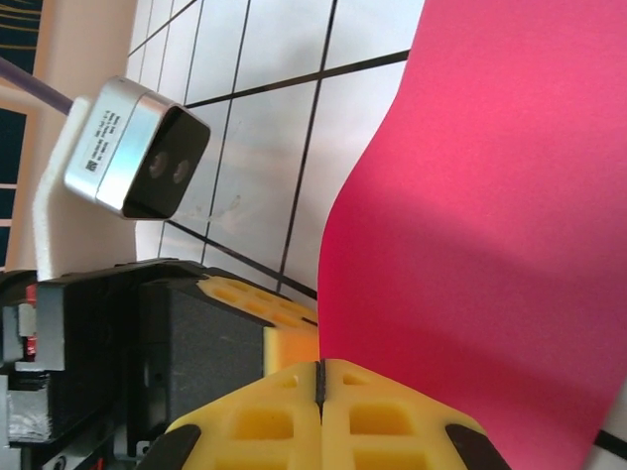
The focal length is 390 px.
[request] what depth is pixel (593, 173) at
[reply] 9.4 centimeters, roughly.
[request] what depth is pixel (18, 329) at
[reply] 10.8 centimeters, roughly.
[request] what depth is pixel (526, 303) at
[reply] 10.3 centimeters, roughly.
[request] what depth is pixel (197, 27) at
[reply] 34.1 centimeters, roughly.
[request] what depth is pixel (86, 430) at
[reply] 12.1 centimeters, roughly.
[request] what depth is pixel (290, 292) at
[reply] 18.8 centimeters, roughly.
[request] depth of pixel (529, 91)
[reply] 10.9 centimeters or so.
